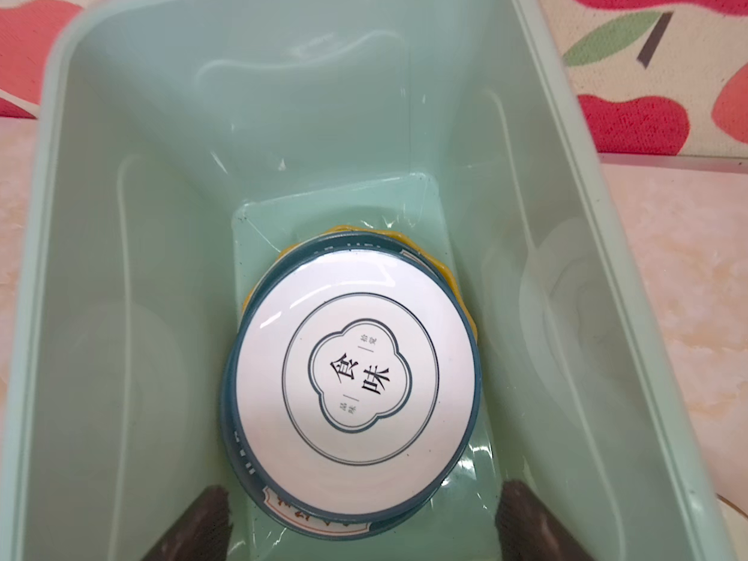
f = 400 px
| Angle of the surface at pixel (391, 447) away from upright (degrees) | 79 |
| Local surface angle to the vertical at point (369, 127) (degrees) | 2 |
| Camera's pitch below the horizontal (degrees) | 74 |
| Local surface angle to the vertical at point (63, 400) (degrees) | 6 |
